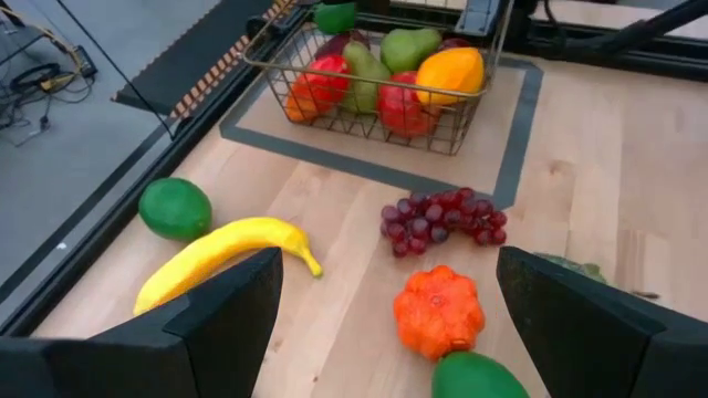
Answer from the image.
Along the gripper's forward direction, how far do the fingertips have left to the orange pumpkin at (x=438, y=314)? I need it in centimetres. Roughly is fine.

About 15 centimetres.

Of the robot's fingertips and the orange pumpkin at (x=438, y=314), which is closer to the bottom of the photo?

The orange pumpkin at (x=438, y=314).

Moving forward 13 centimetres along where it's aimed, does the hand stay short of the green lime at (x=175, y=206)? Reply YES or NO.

YES.

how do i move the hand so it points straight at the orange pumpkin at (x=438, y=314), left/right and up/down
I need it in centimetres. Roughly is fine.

Right by 6 centimetres, down by 13 centimetres.

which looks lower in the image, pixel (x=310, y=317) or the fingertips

Pixel (x=310, y=317).

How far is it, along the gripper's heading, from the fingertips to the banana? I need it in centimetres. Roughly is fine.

About 25 centimetres.

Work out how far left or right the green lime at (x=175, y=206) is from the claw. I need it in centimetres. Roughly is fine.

Left by 20 centimetres.

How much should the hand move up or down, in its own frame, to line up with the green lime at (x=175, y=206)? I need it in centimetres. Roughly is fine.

Down by 8 centimetres.

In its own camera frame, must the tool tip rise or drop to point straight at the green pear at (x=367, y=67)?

Up.

